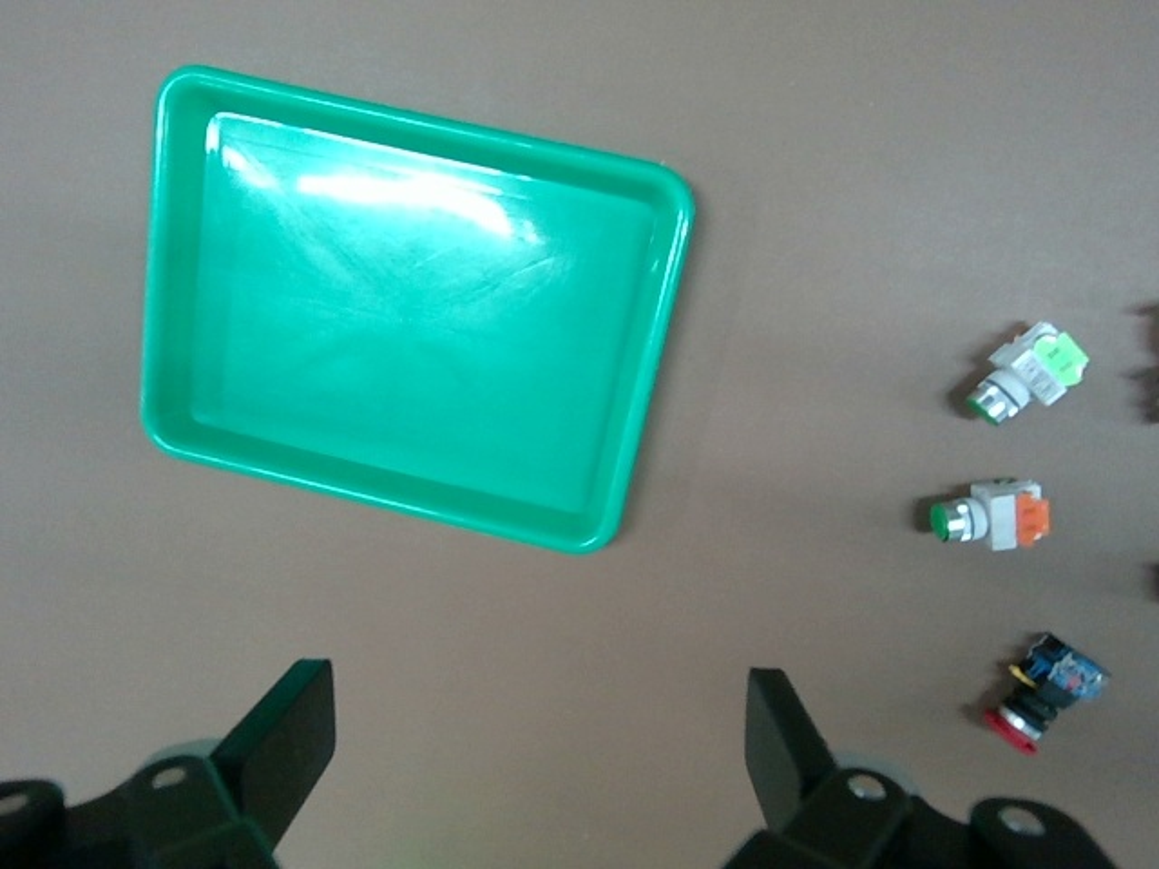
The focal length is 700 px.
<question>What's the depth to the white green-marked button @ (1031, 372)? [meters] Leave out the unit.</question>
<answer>0.419</answer>
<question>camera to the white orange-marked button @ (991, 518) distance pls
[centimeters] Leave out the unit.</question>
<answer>44.3</answer>
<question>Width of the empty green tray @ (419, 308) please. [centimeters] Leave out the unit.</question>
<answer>33.6</answer>
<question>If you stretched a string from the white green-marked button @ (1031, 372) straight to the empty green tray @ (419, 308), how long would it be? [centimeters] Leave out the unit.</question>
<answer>38.5</answer>
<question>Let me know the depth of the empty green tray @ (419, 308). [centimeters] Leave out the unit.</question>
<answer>46.8</answer>
